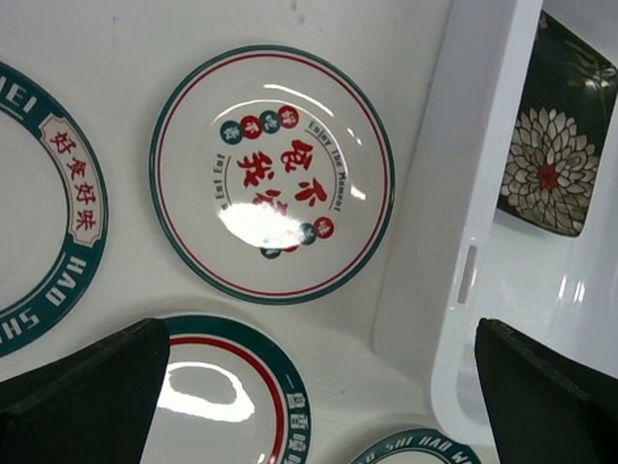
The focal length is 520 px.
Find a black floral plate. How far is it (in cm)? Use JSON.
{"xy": [571, 84], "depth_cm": 50.8}
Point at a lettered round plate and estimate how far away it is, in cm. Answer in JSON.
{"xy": [274, 180], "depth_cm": 41.0}
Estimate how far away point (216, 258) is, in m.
0.40
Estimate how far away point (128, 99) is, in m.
0.36
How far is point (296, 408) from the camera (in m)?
0.42
